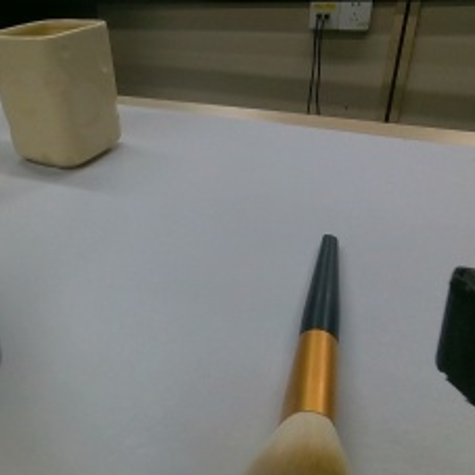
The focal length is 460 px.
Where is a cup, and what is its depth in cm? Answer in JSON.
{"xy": [51, 55], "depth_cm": 34.0}
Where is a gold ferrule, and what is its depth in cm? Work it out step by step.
Pixel: (310, 396)
Edge pixels: (291, 374), (335, 374)
Span in the image = 335 - 291 = 44 px
Actual span ≈ 1.6 cm
Distance from the camera = focal length * actual span / span in the image = 460 * 1.6 / 44 = 16.7 cm
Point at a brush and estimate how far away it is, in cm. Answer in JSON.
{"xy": [298, 473], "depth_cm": 13.5}
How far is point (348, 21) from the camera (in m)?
1.29
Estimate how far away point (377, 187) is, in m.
0.33
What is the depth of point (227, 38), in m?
1.48
